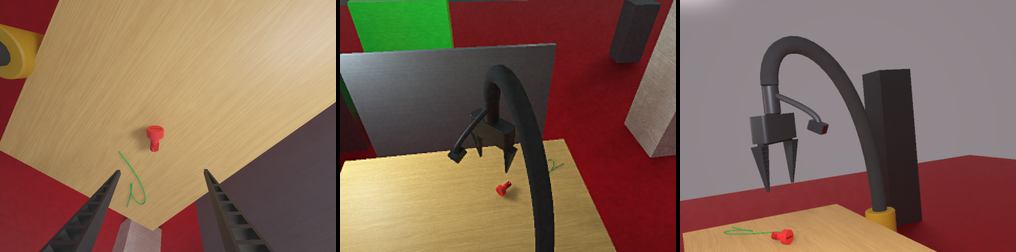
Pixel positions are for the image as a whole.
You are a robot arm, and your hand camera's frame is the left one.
**Question:** How far from the camera would you say the bolt near (155,135) is? Report lengths in meters.
**Answer:** 0.275 m

**Question:** Which object, the spot at pixel (45,91) or the spot at pixel (214,19), has more distance to the camera?
**Answer:** the spot at pixel (45,91)

**Question:** how far the spot at pixel (334,184) from the bolt near (155,135)
Report lengths in meters.
**Answer:** 0.562 m

**Question:** whats closer to the camera the spot at pixel (276,183) or the spot at pixel (109,146)
**Answer:** the spot at pixel (109,146)

